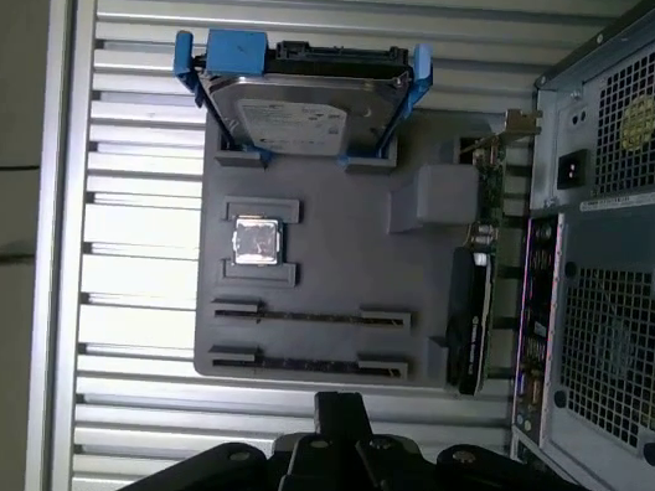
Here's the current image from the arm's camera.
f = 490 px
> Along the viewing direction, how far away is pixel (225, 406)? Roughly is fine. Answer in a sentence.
The camera is 373mm from pixel (225, 406).
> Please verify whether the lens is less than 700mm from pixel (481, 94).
Yes
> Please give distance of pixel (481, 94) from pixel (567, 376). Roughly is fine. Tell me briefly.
Approximately 215mm.
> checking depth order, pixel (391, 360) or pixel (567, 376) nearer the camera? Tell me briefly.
Looks like pixel (567, 376).
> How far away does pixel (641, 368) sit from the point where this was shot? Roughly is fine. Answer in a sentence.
Pixel (641, 368) sits about 246mm away.
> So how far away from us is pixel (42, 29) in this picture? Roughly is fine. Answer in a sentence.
It's 1156mm away.
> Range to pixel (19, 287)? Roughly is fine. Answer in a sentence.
It's about 1143mm away.
